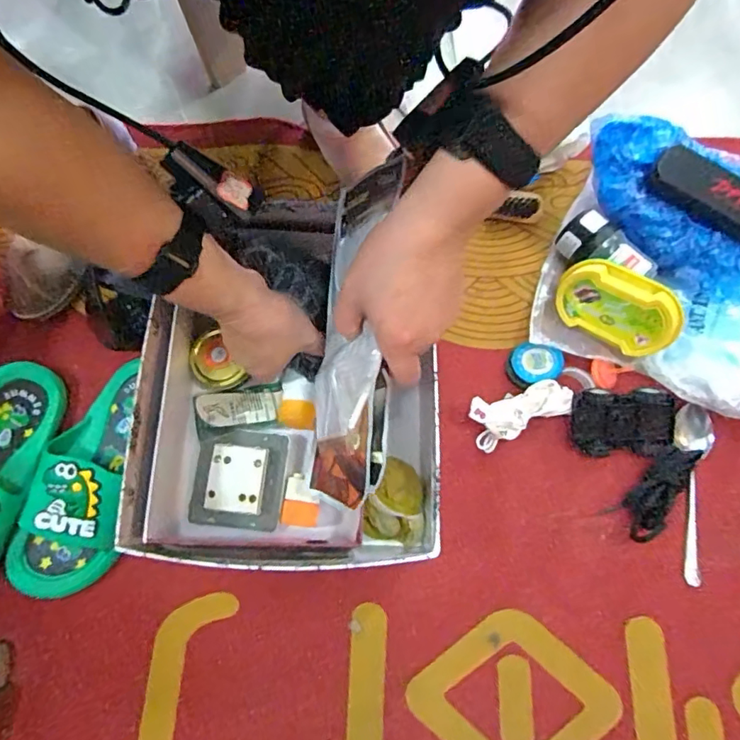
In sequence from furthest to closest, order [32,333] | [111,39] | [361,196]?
[111,39], [32,333], [361,196]

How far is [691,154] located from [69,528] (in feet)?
2.281

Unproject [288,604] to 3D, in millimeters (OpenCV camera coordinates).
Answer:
(-77, 215, 500)

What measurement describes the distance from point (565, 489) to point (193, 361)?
1.247ft

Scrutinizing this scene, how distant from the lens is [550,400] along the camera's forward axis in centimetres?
50.1

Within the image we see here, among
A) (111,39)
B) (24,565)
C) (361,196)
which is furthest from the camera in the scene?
(111,39)

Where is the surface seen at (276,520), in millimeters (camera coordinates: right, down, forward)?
(-86, 135, 483)

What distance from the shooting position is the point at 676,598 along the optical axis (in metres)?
0.498

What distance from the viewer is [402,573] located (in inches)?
19.75

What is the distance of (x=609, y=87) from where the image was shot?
0.276m

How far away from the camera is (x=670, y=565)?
506 mm

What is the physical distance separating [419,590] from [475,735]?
4.58 inches

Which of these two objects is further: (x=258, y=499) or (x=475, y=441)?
(x=475, y=441)

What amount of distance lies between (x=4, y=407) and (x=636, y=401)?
2.028 ft

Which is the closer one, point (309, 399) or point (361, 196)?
point (361, 196)

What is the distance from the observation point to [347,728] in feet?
1.543

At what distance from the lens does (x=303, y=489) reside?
0.473 meters

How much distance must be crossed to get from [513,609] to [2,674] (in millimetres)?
455

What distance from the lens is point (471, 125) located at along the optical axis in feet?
0.956

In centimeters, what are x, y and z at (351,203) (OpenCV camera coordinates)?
(-1.7, -15.1, 44.6)

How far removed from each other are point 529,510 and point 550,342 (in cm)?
16.6

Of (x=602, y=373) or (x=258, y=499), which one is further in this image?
(x=602, y=373)

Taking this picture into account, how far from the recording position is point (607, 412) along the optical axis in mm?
514
